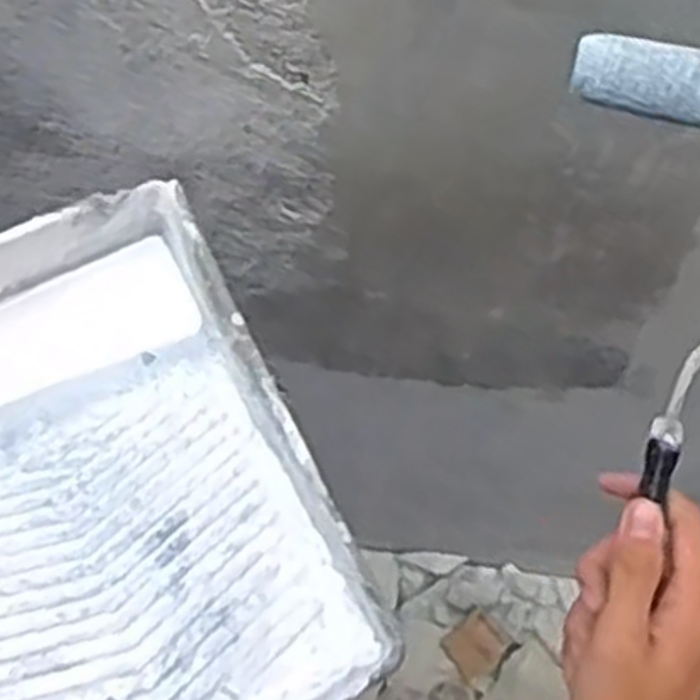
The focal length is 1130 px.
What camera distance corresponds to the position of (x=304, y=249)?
84.2 cm

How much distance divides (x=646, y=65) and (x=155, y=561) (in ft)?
1.336

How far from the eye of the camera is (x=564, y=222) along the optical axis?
2.453ft

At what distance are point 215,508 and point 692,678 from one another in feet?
0.991

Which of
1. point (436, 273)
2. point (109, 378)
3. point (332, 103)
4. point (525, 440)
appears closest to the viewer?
point (332, 103)

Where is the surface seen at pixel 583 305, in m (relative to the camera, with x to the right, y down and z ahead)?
(0.178, -0.035, 0.855)

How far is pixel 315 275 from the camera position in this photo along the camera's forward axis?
88.7 cm

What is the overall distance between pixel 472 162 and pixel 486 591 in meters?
1.040

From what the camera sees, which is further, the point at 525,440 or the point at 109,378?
the point at 525,440

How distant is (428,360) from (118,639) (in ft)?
1.396

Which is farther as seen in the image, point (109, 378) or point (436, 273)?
point (436, 273)

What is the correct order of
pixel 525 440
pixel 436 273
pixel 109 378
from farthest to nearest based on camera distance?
pixel 525 440 → pixel 436 273 → pixel 109 378

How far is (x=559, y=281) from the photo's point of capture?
2.703 ft

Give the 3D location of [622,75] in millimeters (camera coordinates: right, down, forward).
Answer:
(123, -124, 497)

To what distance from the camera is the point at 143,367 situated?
0.755 m

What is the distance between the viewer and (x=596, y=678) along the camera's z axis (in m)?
0.535

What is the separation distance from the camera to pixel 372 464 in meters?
1.263

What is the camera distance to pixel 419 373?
3.433 feet

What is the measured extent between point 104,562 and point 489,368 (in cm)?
42.3

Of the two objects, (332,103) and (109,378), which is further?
(109,378)

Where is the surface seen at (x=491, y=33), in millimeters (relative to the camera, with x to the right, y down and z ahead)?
(75, -167, 582)

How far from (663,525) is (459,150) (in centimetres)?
26.4

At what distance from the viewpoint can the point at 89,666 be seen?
26.52 inches
